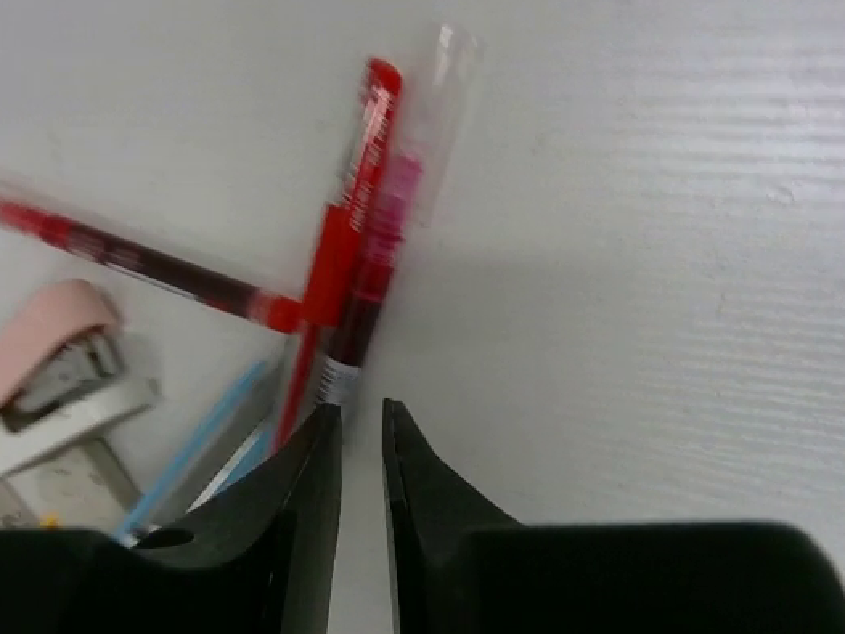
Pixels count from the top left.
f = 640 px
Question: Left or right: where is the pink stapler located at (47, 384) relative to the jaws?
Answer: left

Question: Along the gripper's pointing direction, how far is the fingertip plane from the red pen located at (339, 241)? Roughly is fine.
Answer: ~4 centimeters

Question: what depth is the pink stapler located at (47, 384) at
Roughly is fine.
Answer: ~18 centimeters

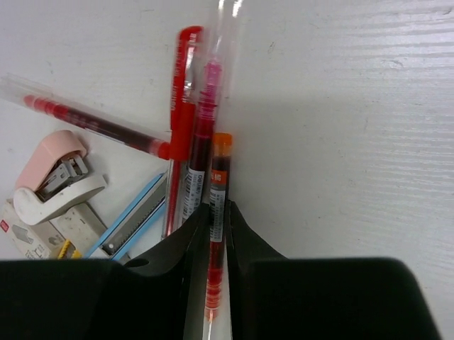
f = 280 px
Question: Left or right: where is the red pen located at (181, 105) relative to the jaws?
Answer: left

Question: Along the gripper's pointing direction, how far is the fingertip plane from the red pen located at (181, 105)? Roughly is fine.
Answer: ~3 centimeters

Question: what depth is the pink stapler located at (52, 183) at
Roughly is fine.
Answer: ~17 centimeters

